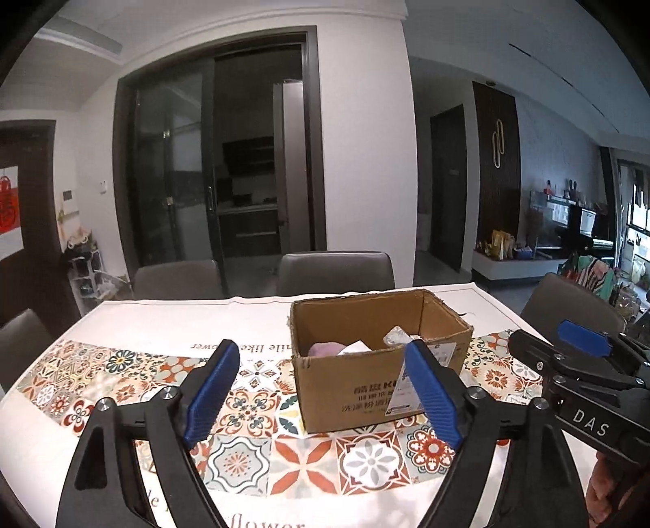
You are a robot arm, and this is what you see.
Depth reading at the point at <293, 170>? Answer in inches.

Roughly 60.1 in

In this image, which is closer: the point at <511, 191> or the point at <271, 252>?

The point at <511, 191>

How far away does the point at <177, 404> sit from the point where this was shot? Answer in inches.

Roughly 2.9 in

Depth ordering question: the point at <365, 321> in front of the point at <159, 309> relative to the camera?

Yep

